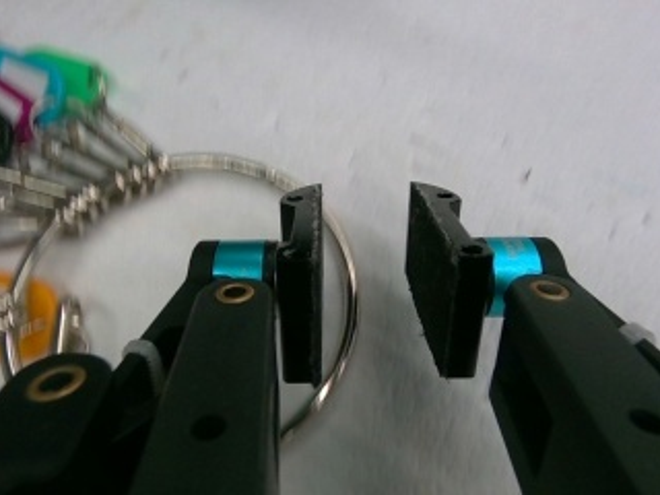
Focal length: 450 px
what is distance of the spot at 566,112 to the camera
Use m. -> Around 0.133 meters
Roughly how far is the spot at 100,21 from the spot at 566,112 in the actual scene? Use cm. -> Around 17.2 centimeters
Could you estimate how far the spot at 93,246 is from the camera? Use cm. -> Around 12.7 centimeters
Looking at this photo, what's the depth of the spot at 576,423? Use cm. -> Around 5.1 centimeters
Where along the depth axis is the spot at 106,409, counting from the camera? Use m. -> Around 0.054 meters
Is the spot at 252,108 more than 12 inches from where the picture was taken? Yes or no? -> No
